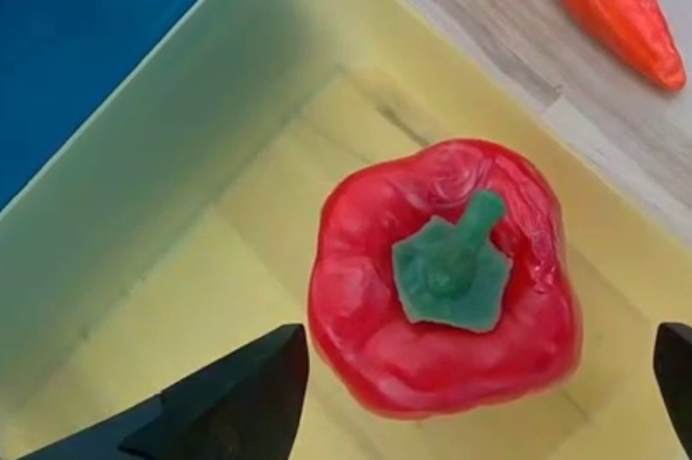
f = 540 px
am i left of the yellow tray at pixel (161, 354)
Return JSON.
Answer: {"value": false}
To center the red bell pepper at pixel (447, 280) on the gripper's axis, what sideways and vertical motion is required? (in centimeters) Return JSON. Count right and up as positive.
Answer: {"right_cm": -0.6, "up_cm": 0.7}
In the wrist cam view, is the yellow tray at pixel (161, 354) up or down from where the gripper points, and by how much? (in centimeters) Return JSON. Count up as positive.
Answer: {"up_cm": -6.1}
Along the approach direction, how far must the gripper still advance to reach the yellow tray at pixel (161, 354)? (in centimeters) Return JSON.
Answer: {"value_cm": 9.9}
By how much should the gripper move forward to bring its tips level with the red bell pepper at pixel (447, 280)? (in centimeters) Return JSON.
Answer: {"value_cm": 1.9}
